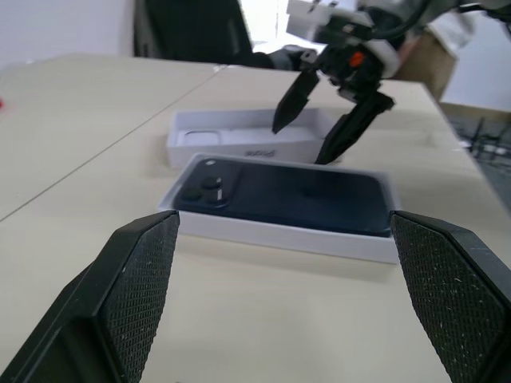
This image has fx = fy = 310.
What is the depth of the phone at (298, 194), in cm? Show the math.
True span ≈ 15.7 cm
Edges: (185, 180), (390, 207)
Apparent span = √((390 − 185)² + (207 − 180)²) = 207 px
Depth = focal length × true span / apparent span = 310 × 15.7 / 207 = 23.5 cm
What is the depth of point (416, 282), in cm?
8.6
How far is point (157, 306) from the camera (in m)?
0.082
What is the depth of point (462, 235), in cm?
7.4
